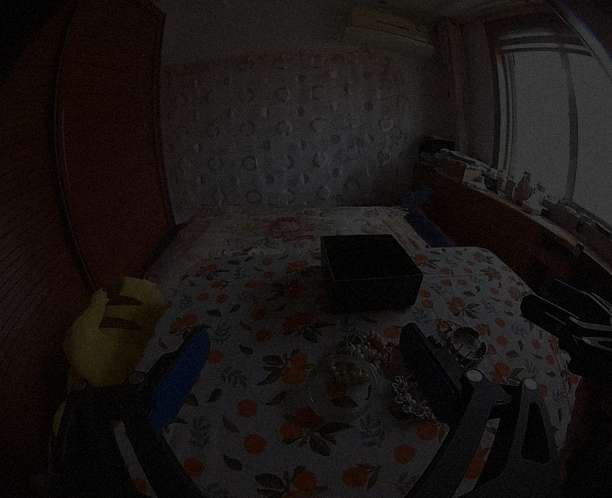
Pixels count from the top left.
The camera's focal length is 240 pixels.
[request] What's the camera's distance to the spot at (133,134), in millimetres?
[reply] 736
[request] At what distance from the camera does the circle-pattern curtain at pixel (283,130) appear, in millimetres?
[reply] 1839
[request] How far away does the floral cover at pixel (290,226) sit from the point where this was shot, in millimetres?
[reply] 1253
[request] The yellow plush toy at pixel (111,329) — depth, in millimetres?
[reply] 356
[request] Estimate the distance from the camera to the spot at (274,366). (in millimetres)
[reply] 242
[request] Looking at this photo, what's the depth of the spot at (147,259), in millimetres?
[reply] 938
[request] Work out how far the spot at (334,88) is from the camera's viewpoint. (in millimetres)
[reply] 1670
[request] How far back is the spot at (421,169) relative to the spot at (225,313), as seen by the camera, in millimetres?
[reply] 1652
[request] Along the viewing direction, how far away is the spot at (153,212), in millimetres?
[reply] 1003
